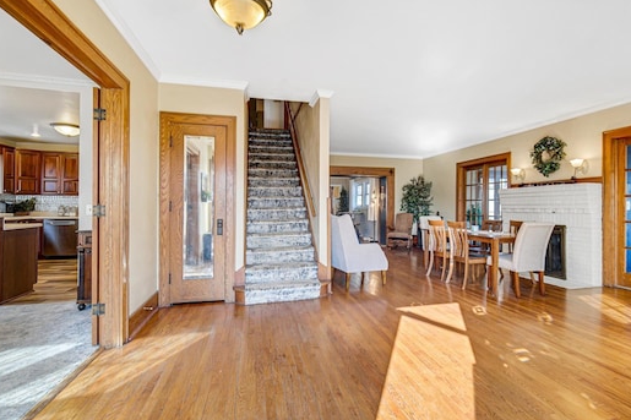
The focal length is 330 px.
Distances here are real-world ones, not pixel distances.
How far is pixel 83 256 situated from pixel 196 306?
4.08 ft

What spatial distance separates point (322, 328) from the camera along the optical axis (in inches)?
117

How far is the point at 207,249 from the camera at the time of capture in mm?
3816

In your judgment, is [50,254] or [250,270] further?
[50,254]

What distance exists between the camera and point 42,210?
7480mm

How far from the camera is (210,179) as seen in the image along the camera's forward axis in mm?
3821

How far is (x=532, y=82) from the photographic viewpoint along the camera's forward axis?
368cm

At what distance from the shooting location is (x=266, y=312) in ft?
11.4

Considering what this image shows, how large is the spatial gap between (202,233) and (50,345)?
1.57 metres

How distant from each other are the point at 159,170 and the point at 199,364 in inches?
85.9

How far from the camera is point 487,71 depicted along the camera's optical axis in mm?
3431

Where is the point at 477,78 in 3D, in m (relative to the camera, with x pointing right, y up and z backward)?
(1.87, 1.51, -3.65)

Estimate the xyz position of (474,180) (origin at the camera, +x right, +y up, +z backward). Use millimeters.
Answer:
(3758, 688, -7433)

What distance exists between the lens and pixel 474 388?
6.29 ft

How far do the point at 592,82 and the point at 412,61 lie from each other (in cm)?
226

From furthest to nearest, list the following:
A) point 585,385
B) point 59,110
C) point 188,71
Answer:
1. point 59,110
2. point 188,71
3. point 585,385

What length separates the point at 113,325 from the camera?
2.68 m

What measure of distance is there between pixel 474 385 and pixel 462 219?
627 centimetres

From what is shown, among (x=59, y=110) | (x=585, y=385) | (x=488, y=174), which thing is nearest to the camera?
(x=585, y=385)

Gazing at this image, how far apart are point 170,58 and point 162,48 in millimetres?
205

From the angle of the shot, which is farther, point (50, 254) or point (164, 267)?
point (50, 254)

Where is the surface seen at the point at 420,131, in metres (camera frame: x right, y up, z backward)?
(2.09, 1.54, -6.31)

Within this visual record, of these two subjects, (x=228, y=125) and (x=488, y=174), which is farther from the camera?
(x=488, y=174)
